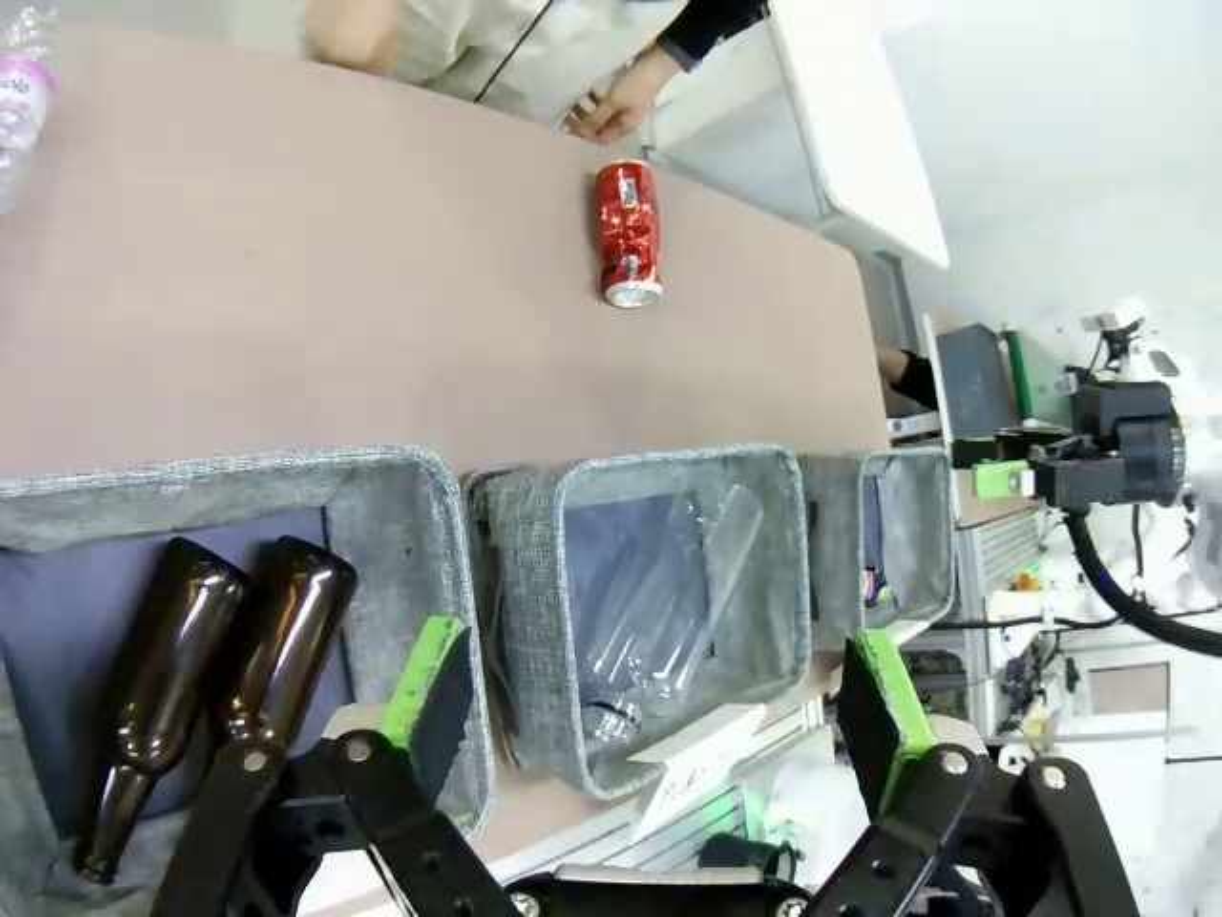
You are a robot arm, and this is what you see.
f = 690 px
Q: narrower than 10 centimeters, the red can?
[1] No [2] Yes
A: [2] Yes
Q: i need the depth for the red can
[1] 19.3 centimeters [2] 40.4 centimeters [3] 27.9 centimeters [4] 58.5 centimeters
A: [4] 58.5 centimeters
